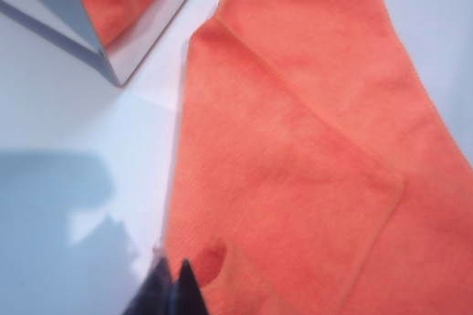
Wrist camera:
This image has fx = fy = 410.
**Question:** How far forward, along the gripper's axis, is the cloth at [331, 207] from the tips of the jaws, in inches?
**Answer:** The cloth at [331, 207] is 4.4 inches ahead.

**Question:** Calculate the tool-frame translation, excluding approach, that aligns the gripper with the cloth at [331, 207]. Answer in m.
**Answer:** The gripper should go 0.074 meters to the right and 0.080 meters down.

